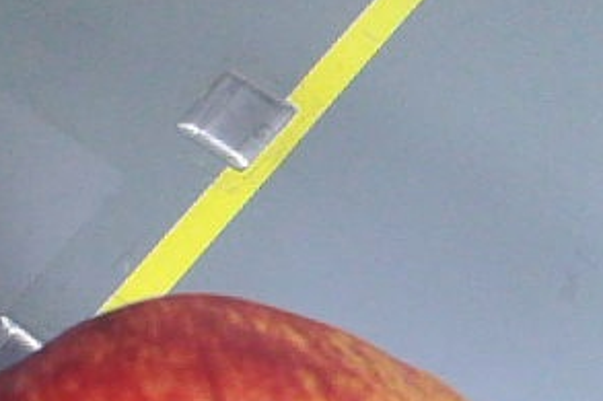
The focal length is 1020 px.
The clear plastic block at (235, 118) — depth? 53.4 in
